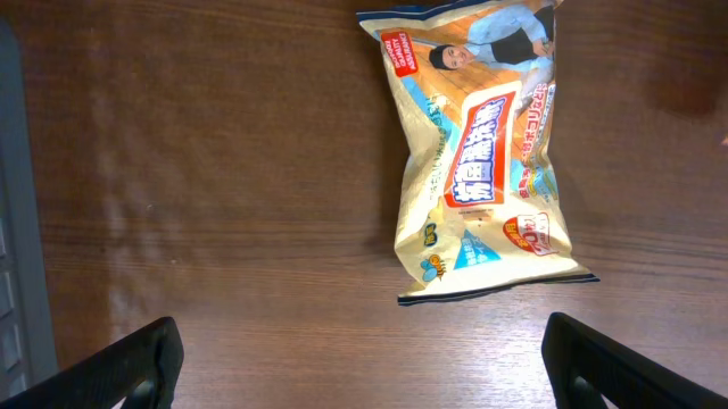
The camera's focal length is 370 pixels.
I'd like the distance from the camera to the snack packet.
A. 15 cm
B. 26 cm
B
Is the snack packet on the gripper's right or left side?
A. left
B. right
B
